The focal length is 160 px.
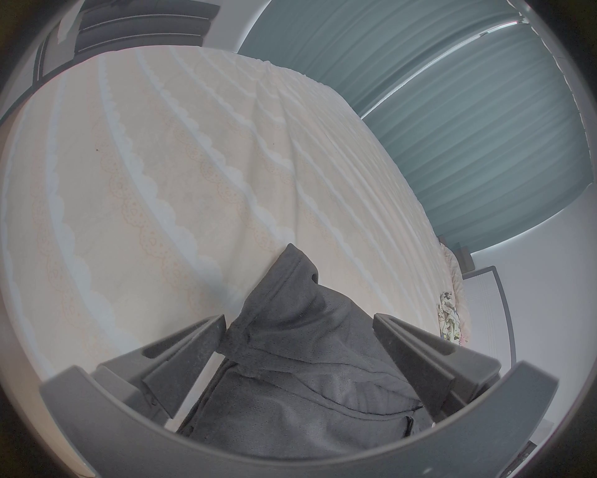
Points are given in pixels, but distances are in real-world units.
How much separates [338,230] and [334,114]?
1.744 feet

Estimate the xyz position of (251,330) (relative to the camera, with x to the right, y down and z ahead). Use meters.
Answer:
(-0.034, 0.065, 0.104)

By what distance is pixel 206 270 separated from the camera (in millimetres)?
110

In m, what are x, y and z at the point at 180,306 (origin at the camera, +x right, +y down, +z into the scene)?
(-0.081, 0.046, 0.090)

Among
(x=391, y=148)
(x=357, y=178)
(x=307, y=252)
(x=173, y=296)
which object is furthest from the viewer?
(x=391, y=148)

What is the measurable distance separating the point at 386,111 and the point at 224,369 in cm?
163.1

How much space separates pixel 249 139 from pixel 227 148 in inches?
1.52

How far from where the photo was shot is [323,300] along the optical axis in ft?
0.48

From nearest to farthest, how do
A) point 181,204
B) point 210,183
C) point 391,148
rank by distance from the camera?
point 181,204, point 210,183, point 391,148

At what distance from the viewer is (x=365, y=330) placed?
6.77 inches

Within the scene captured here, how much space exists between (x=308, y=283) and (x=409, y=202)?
0.81 meters

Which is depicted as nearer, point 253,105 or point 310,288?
point 310,288

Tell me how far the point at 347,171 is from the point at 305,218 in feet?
0.68

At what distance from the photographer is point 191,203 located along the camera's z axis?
0.12m

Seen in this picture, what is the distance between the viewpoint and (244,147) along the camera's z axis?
0.571 ft

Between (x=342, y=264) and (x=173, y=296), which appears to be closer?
(x=173, y=296)

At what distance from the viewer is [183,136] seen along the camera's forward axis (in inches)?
5.14

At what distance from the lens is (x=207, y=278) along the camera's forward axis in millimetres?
108

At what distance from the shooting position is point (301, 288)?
0.13 metres

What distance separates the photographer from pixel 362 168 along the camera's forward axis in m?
0.41

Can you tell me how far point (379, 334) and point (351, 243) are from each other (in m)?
0.17

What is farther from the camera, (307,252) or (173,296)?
(307,252)

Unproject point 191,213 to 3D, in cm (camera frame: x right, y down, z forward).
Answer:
(-8.8, -2.1, 11.6)
